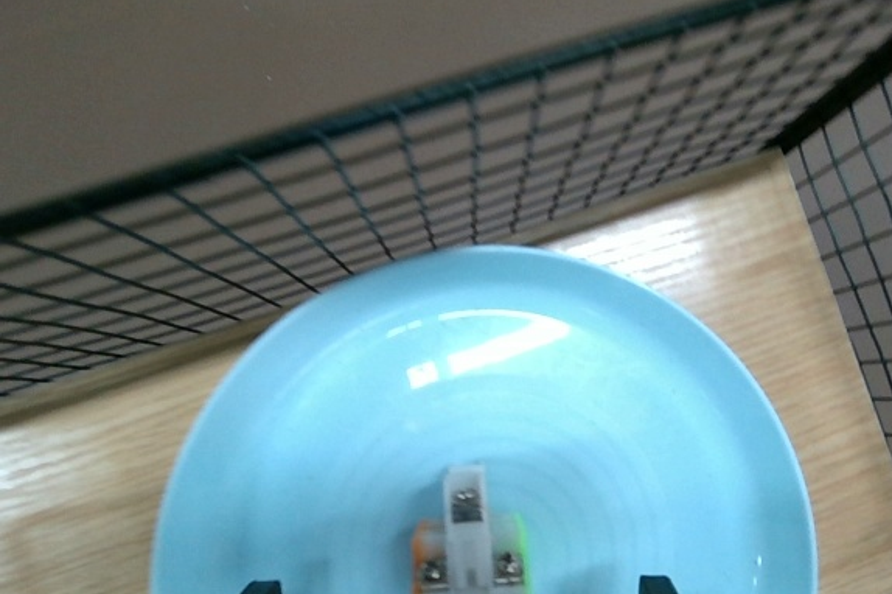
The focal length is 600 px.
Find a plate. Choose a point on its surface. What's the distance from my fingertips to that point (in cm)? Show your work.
Where the fingertips would meet: pixel (464, 592), depth ≈ 16.4 cm
Plate: pixel (619, 428), depth ≈ 18.9 cm
Forward = object depth - fingertip depth = 18.9 - 16.4 = 2.5 cm
Right of the fingertips ≈ 4.7 cm
Down from the fingertips ≈ -4.2 cm
Total distance = sqrt(forward^2 + right^2 + down^2) = sqrt(2.5^2 + 4.7^2 + (-4.2)^2) = 6.8 cm
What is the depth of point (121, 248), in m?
0.112
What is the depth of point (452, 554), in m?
0.150
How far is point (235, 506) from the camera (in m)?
0.174
